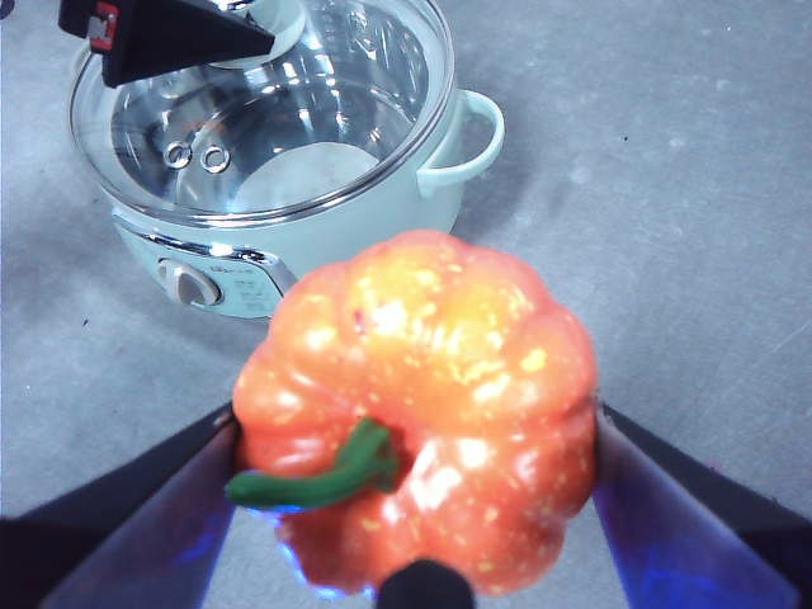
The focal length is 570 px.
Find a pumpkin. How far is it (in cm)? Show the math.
Location: (419, 411)
Endpoints: (235, 409), (594, 414)
Apparent span = √((594 - 235)² + (414 - 409)²) = 359 px
Actual span ≈ 6.9 cm
Distance from the camera = focal length × actual span / apparent span = 570 × 6.9 / 359 = 11.0 cm
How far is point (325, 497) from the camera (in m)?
0.09
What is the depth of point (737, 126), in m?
0.49
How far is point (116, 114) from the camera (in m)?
0.38
